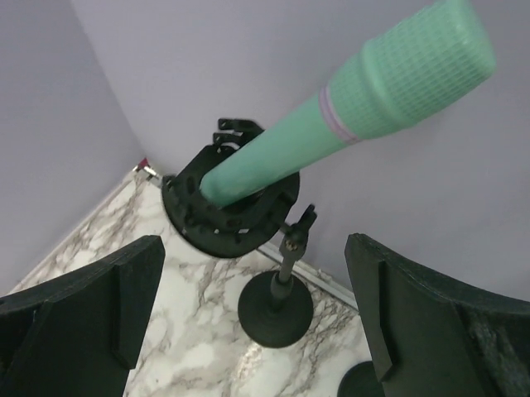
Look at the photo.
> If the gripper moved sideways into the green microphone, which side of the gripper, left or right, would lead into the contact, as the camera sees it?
right
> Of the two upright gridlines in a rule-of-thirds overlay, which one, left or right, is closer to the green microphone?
right
